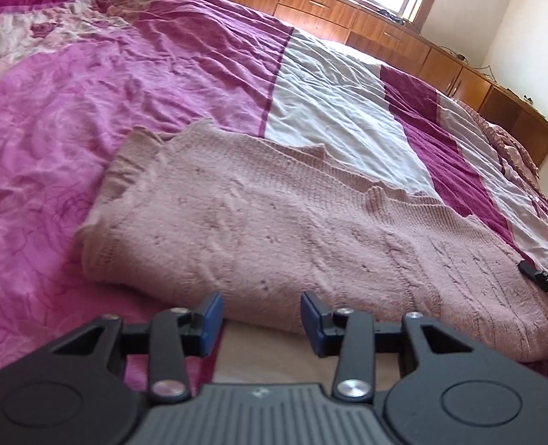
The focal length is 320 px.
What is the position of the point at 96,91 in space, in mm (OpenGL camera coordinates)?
(-244, 182, -360)

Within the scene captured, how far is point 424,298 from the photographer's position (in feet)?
0.72

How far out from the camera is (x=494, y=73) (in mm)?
2139

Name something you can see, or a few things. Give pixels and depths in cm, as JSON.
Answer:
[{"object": "bed", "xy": [44, 137], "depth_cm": 25.9}]

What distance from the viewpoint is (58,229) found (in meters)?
0.19

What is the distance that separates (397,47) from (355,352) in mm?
2445

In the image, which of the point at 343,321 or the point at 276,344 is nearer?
the point at 343,321

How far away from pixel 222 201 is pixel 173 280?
96 mm

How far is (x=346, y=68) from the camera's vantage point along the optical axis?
0.76m

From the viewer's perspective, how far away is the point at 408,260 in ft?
0.86

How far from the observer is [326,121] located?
0.48 metres

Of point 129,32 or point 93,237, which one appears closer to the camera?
point 93,237

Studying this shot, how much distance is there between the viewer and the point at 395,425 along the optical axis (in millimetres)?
47

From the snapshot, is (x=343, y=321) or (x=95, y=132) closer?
(x=343, y=321)

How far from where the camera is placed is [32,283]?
0.16 meters

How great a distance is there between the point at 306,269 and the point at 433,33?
9.709ft

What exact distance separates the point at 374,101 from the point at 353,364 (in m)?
0.77

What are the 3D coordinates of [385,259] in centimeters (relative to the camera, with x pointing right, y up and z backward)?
(9.8, -3.2, -26.3)
